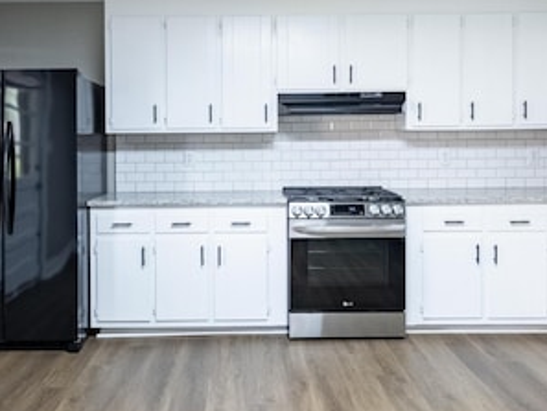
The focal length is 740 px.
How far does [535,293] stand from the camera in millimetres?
4970

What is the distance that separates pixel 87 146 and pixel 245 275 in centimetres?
136

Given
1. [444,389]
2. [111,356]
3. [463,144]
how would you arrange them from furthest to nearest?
[463,144], [111,356], [444,389]

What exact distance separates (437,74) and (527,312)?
1.78m

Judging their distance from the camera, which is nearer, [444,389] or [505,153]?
[444,389]

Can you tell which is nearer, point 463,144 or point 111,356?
point 111,356

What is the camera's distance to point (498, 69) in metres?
5.27

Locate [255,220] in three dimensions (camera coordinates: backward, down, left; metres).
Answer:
(-5.03, 0.10, 0.12)

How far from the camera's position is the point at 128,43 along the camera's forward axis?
5.32m

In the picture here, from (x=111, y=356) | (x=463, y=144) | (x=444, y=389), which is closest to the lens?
(x=444, y=389)

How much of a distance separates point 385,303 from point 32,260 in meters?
2.29

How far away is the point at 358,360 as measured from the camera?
4.48 m

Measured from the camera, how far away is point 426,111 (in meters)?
5.29

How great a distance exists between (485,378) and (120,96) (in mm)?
3112

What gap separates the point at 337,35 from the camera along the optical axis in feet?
17.3

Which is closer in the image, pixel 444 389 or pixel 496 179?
pixel 444 389

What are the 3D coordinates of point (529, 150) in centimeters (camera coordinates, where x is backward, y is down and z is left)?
(-561, -43, -197)

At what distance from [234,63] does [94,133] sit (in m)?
1.09

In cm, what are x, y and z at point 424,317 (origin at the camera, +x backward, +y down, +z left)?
(-502, 76, -103)

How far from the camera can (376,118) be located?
5.62m

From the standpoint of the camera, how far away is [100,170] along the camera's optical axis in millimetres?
5401

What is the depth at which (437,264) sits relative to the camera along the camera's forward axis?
5.00 metres

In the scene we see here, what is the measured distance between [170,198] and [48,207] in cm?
82
